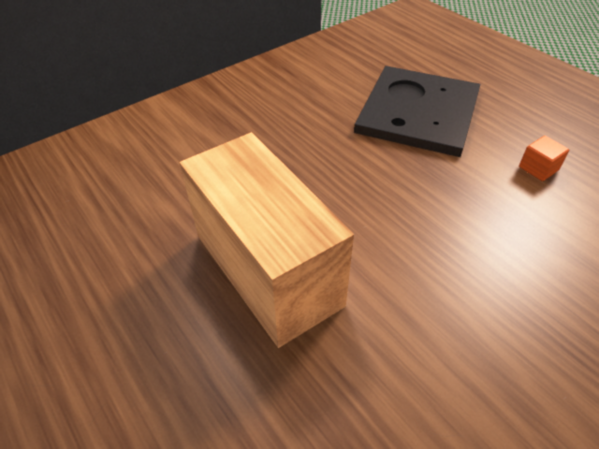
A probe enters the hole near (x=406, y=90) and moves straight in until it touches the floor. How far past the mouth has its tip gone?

5 mm.

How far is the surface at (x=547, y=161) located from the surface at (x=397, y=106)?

159 mm.

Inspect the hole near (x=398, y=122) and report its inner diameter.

15 mm.

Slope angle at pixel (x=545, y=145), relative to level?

0°.

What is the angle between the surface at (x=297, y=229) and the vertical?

90°.

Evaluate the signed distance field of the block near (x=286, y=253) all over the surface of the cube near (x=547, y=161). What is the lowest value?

232 mm.

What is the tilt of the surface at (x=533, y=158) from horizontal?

90°.

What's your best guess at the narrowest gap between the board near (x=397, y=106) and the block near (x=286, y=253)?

141 mm.

